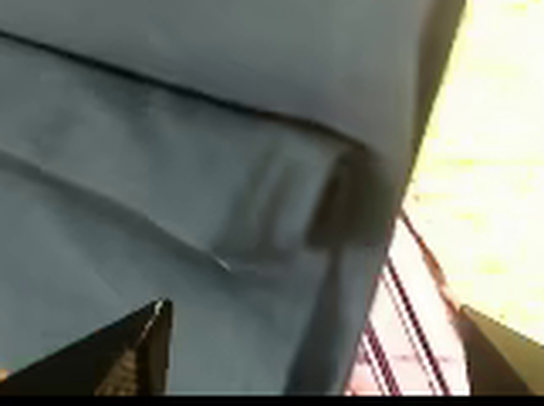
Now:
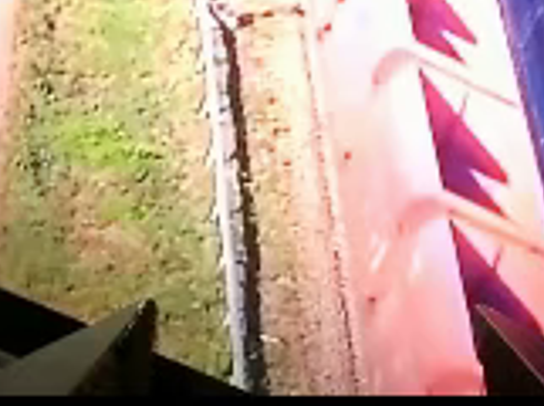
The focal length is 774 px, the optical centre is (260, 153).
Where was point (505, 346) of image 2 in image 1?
on the gripper
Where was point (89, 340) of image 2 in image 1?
on the gripper
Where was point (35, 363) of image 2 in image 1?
on the gripper
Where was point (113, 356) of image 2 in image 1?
on the gripper
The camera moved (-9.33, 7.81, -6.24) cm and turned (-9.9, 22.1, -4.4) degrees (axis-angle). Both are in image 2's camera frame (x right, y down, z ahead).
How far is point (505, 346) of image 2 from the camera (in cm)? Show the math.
In image 1: it moves with the camera, so can't triangulate
Estimated depth ~ 16.6 cm
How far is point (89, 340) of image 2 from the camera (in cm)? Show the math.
In image 1: it moves with the camera, so can't triangulate
Estimated depth ~ 16.3 cm
